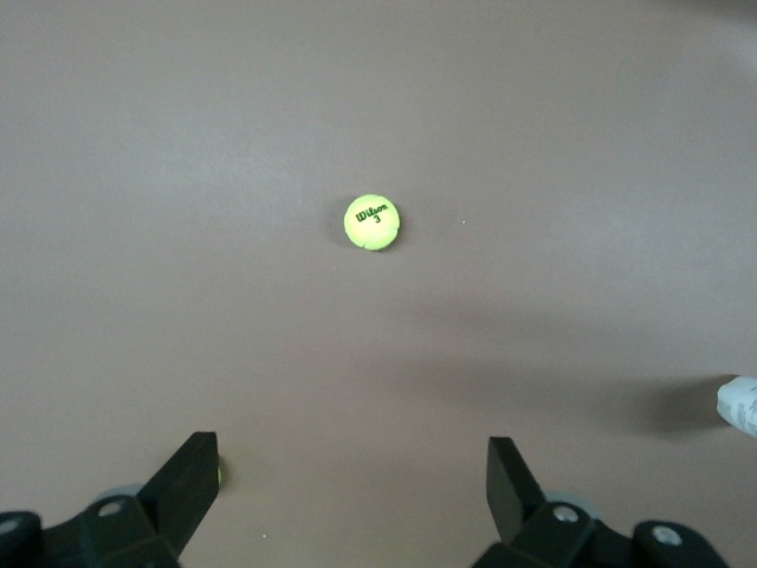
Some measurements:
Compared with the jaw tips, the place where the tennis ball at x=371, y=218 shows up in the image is higher.
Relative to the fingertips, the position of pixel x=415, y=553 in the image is lower.
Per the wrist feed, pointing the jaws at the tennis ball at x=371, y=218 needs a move up.
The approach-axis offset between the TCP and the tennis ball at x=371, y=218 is 402 mm.
